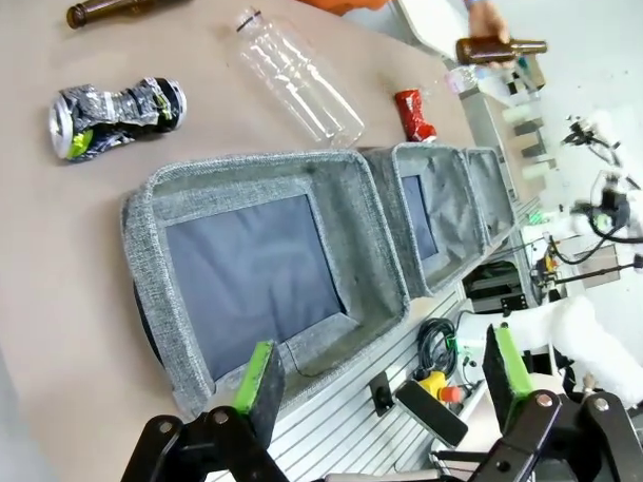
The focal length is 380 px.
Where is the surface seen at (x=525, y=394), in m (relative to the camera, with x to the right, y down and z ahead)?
(0.057, 0.043, 0.091)

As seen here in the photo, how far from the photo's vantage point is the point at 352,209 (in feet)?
1.570

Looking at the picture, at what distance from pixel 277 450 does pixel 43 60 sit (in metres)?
0.606

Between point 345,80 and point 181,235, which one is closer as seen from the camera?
point 181,235

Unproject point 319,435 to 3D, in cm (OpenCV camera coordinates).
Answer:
(-0.2, 33.8, 60.8)

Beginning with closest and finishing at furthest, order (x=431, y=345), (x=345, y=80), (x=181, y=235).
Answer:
1. (x=181, y=235)
2. (x=345, y=80)
3. (x=431, y=345)

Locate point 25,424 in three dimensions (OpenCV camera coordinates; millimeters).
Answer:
(-237, 147, 214)

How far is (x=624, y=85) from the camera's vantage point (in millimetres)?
2352

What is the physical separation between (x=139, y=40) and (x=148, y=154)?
5.67 inches

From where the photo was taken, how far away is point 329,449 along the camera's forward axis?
0.613 m

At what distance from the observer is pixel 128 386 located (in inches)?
11.40

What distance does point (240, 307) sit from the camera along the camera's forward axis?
0.385 meters

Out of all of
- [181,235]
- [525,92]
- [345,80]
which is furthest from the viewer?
[525,92]

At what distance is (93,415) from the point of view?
10.22 inches

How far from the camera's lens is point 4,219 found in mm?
236

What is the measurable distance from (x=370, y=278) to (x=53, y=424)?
0.390 m

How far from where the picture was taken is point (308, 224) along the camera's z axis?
48.1 centimetres

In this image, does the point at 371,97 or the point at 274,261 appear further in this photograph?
the point at 371,97

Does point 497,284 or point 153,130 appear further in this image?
point 497,284

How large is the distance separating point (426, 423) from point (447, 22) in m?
1.441

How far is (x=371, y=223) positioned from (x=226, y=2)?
1.235 ft

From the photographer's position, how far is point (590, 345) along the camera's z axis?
0.707 meters

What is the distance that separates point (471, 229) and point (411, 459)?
54.1cm
